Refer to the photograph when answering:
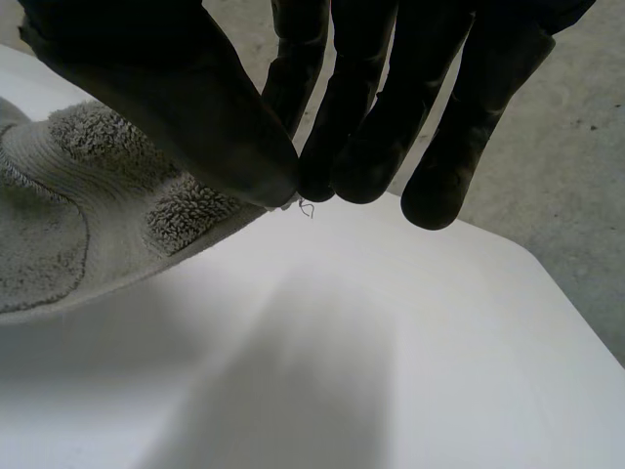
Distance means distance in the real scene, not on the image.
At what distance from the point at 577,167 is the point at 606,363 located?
347 mm

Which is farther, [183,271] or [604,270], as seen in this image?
[604,270]

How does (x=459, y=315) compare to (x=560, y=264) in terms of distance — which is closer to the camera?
(x=459, y=315)

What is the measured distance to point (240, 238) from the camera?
1.218ft

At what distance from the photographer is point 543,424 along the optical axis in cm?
27.9

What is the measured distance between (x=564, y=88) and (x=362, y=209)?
0.36 meters

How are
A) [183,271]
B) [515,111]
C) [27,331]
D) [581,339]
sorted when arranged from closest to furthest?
1. [27,331]
2. [183,271]
3. [581,339]
4. [515,111]

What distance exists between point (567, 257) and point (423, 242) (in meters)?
0.33

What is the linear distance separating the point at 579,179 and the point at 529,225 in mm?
102

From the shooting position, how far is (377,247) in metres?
0.45

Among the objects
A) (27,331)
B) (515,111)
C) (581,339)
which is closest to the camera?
(27,331)

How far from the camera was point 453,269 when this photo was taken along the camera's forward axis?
46.8 centimetres

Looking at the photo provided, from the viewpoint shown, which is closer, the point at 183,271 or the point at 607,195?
the point at 183,271

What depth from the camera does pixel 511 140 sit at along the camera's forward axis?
615 millimetres

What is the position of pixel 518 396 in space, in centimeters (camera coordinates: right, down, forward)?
(16.2, 12.8, 29.6)

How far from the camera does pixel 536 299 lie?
46.6 centimetres

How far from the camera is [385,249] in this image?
0.45 metres

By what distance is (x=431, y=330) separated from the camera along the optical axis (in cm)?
33.5

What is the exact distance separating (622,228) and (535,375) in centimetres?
45.4

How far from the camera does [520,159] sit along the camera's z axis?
62.2 cm

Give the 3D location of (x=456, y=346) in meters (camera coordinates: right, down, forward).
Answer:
(0.125, 0.098, 0.326)

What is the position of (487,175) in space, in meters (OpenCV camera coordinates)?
(0.299, -0.093, 0.641)

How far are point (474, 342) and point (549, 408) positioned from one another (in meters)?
0.07
